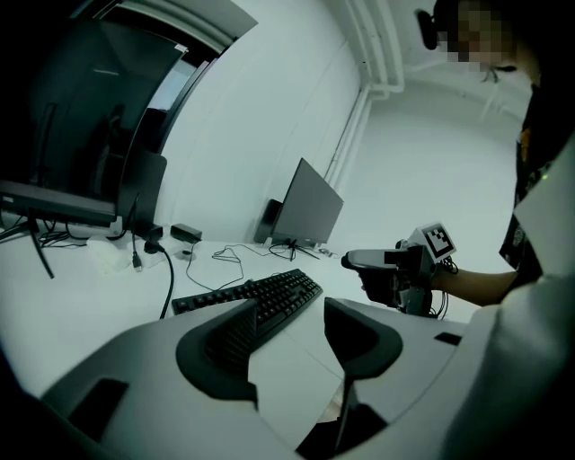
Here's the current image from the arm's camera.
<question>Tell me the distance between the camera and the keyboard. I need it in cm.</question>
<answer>Looks like 31.0 cm.</answer>
